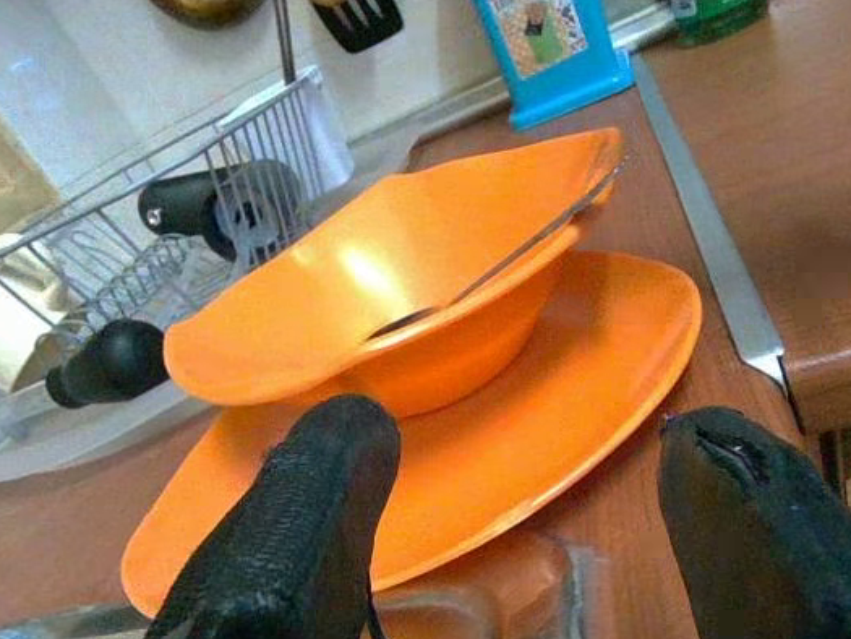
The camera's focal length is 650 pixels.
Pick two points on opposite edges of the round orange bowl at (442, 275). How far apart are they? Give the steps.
Physical span ≈ 15.4 cm
Opposite edges: (260, 403), (620, 151)
Span in pixels = √((620 - 260)² + (403 - 151)²) = 439 px
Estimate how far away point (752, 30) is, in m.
0.537
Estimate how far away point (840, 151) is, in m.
0.309
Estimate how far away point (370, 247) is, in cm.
34.0
